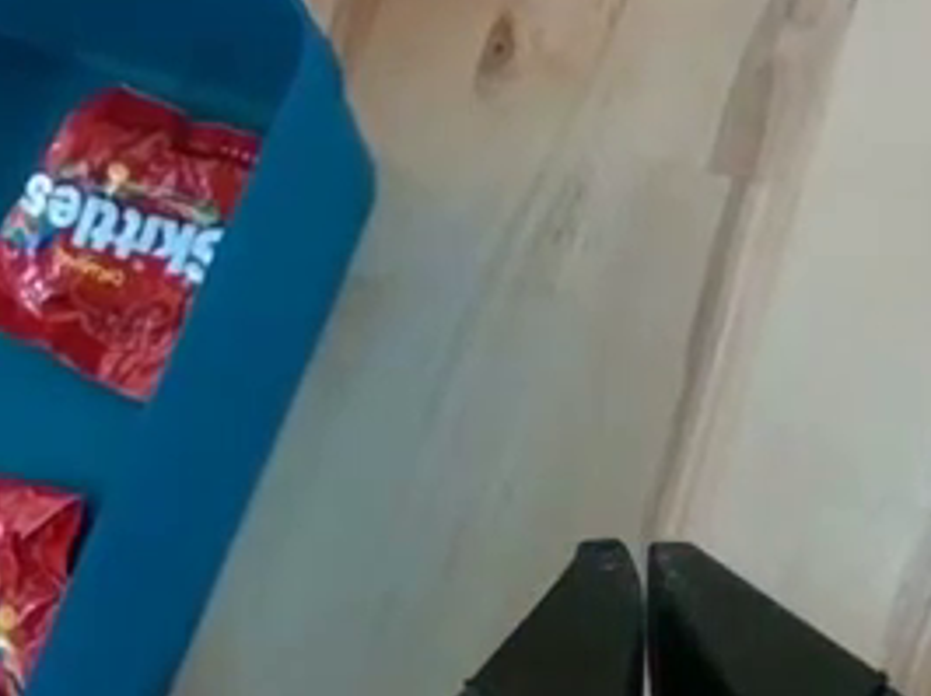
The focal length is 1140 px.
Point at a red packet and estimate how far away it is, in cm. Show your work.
Pixel: (103, 253)
Edge pixels: (56, 354), (171, 106)
Size in pixels = √((171 − 56)² + (354 − 106)²) = 273 px
True size ≈ 6.9 cm
Depth = focal length × true size ÷ size in pixels = 1140 × 6.9 ÷ 273 = 28.8 cm
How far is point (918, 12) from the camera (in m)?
0.270
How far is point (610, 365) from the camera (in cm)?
26.8
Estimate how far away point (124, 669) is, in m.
0.243
